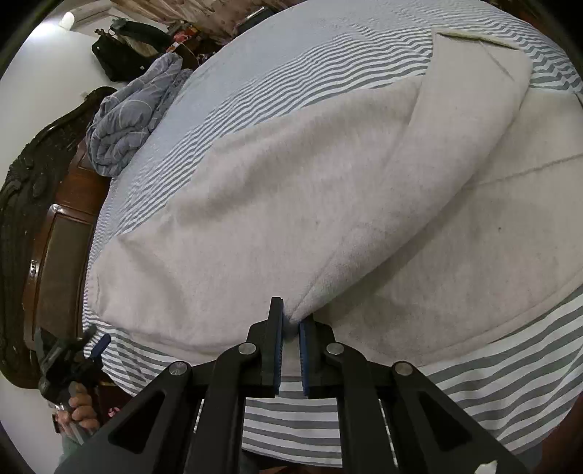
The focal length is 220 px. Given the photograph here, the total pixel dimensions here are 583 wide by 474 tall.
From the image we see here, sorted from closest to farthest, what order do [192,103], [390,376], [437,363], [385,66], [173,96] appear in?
[390,376] → [437,363] → [385,66] → [192,103] → [173,96]

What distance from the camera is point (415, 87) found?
0.139m

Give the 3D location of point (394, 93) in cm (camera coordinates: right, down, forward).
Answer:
(9.3, -13.6, 14.7)

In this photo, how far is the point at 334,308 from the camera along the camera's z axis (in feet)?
0.485

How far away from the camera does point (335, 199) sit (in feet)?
0.527

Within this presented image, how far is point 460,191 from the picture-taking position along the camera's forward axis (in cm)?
12.5

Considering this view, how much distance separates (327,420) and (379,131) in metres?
0.227

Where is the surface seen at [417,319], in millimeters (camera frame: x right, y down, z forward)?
(87, 50, 128)

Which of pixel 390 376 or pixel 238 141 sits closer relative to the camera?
pixel 390 376

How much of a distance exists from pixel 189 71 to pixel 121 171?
78.7 cm

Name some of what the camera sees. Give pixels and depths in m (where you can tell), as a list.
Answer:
- rolled grey blanket (135, 120): 0.676 m
- striped bed sheet (273, 73): 0.306 m
- dark carved headboard (29, 219)

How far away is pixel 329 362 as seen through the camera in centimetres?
7.7

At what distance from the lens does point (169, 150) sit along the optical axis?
0.449 meters

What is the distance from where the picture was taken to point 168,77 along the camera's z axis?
82.9cm

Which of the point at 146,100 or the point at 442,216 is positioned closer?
the point at 442,216

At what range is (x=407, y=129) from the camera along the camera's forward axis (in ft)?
0.461

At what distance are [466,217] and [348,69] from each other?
227mm

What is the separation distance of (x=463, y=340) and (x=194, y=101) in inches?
29.81
